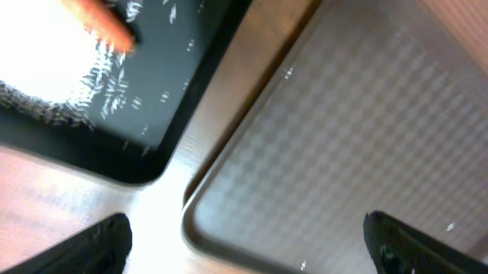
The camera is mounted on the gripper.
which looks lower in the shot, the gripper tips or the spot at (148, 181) The gripper tips.
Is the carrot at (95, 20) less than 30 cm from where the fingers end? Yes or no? Yes.
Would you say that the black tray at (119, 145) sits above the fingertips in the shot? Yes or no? Yes.
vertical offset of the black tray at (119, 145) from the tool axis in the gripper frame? 2.7 cm down.
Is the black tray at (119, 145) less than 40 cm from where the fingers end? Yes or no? Yes.
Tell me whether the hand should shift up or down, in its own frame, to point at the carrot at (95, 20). Up.
